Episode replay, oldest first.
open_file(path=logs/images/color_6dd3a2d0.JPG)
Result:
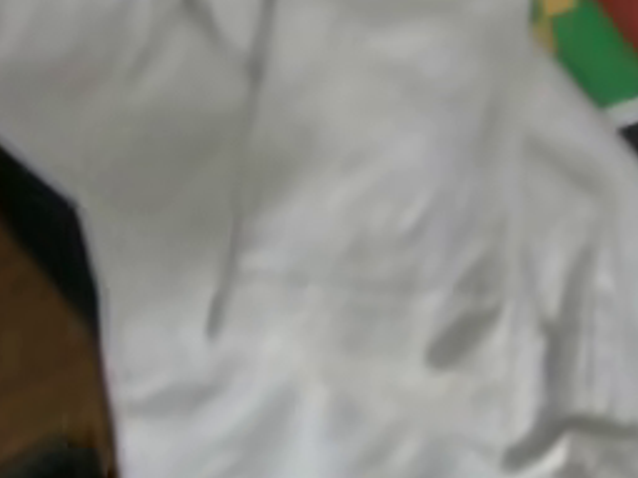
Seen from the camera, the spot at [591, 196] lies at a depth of 188 mm.
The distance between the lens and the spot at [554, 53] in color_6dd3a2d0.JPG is 192 mm.
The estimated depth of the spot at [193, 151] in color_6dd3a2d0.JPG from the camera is 207 mm.
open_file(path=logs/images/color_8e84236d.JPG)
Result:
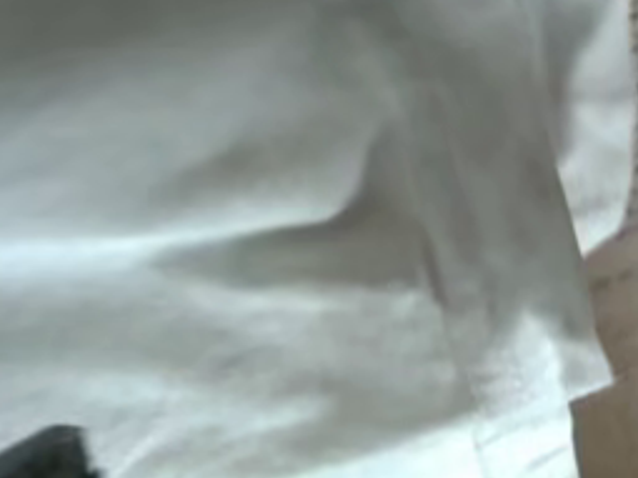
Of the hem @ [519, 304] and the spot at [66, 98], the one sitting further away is the hem @ [519, 304].
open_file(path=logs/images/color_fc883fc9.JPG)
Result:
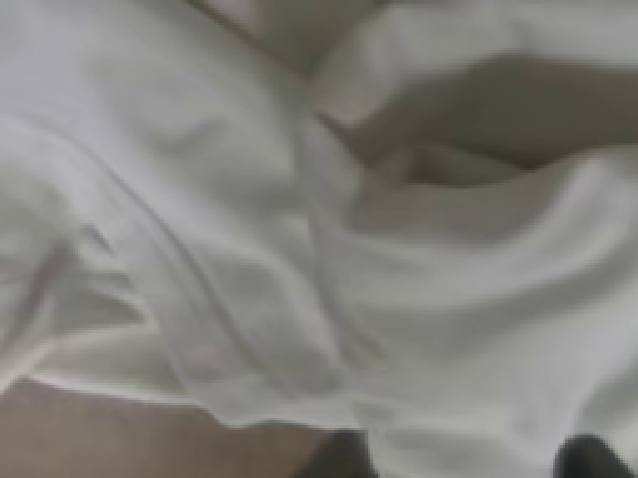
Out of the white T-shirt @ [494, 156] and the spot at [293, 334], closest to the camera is the white T-shirt @ [494, 156].
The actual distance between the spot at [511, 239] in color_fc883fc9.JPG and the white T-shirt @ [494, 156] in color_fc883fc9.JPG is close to 24 mm.
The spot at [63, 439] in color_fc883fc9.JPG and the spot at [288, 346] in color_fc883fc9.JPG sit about 129 mm from each other.
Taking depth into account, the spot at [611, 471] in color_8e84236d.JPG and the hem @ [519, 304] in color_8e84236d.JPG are 63 mm apart.
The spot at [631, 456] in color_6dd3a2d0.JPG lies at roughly 185 mm from the camera.
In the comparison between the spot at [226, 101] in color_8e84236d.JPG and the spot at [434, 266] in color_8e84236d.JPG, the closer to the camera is the spot at [226, 101] in color_8e84236d.JPG.
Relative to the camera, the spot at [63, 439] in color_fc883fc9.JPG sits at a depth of 315 mm.
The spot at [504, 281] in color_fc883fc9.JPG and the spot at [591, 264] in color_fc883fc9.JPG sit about 19 mm from each other.
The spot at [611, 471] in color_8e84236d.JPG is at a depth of 177 mm.
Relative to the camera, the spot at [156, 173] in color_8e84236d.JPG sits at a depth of 117 mm.
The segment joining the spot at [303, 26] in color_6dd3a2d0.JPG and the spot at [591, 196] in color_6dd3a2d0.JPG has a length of 80 mm.
